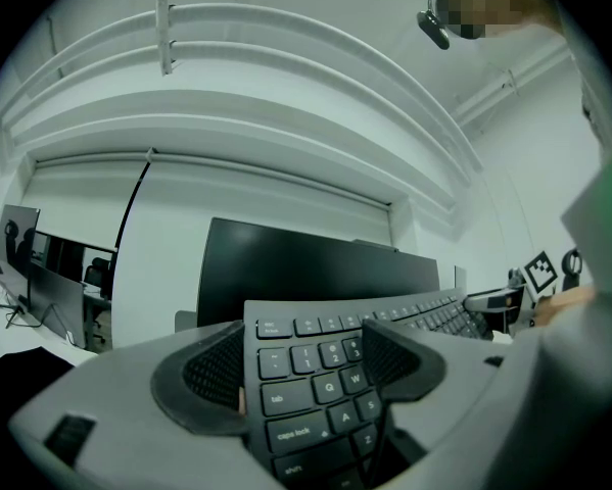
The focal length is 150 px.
Q1. Point x=178, y=202 — depth in centimeters?
A1. 68.8

Q2. Give me the range from the camera to point x=185, y=229. (Unit: centimeters)
A2. 68.1

Q3. Point x=390, y=166 is less than 80 cm from camera, true? (Y/N)
A3. N

Q4. Identify whichever of point x=311, y=126 and point x=330, y=251 lies farther from the camera.
A4. point x=311, y=126

Q5. Can you tell how far point x=369, y=249 is from the camera in centimeters?
A5. 26.2

Q6. Find the distance between point x=369, y=249 and point x=311, y=126. (Unit: centimeters)
A6. 91.7

Q7. distance from camera to point x=396, y=118 in centimeters?
A7. 68.1

Q8. How far do you reckon point x=396, y=118 is from point x=330, y=251 in centimeters?
A8. 101.7

